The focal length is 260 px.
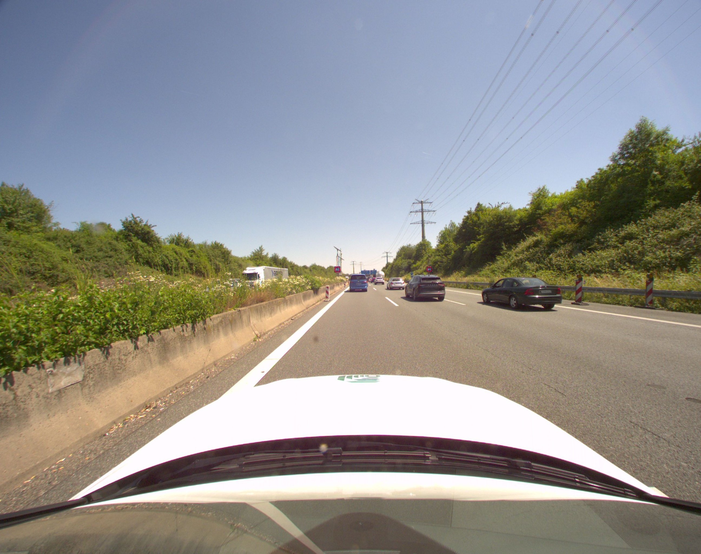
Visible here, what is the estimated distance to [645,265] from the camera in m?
15.2

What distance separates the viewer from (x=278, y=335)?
6.97m

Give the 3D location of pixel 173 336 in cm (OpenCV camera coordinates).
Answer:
(-271, 89, 390)

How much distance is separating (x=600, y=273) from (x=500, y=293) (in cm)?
1102

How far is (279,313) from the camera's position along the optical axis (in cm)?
890

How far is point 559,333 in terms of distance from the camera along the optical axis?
21.8ft

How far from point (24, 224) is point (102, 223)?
1619 cm

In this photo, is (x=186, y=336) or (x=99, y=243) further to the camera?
(x=99, y=243)

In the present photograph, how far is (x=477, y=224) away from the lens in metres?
46.4

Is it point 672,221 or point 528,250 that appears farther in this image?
point 528,250

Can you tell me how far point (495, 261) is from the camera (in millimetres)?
38582

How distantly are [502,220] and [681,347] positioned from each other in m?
35.6

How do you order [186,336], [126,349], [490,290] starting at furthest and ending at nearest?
[490,290] > [186,336] > [126,349]

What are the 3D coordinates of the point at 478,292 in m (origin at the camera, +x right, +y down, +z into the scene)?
(10.66, 1.48, 22.81)

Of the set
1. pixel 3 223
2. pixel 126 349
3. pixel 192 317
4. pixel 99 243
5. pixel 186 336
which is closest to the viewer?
pixel 126 349

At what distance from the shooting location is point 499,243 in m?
36.7

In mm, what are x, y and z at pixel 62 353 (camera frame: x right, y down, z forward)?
(-2769, 728, 2483)

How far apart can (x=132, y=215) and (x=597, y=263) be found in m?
50.3

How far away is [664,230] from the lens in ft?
55.2

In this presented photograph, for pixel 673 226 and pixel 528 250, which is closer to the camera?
pixel 673 226

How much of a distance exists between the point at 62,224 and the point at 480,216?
5637cm

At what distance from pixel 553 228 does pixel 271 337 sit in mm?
29336

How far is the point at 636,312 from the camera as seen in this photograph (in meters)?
9.87
